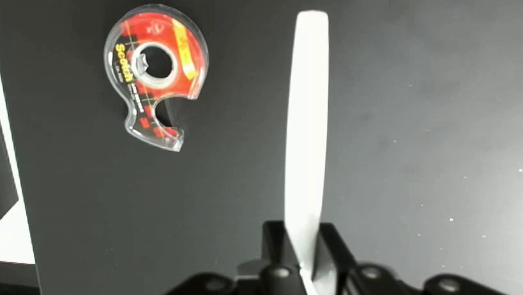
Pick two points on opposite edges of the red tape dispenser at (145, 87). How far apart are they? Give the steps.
Physical size ≈ 8.6 cm
Edge pixels: (130, 133), (173, 8)
Apparent size = √((173 − 130)² + (133 − 8)²) = 132 px
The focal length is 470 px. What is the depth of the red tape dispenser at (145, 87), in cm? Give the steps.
Depth = focal length × physical size / apparent size = 470 × 8.6 / 132 = 30.6 cm
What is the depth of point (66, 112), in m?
0.34
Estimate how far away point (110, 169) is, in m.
0.36
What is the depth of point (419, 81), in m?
0.30
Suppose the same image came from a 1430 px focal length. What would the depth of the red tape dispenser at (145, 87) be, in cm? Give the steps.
Depth = focal length × physical size / apparent size = 1430 × 8.6 / 132 = 93.2 cm
